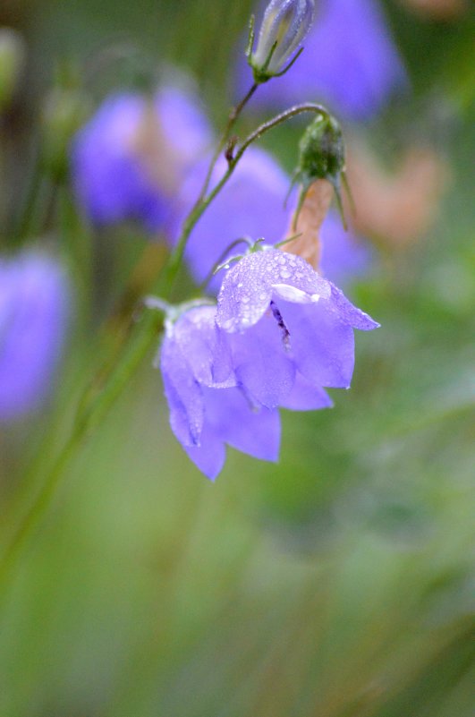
the blurred background flower near column 138, row 156 real-world length - 2.2 centimeters
the blurred background flower near column 138, row 156 range from camera - 19.3 centimeters
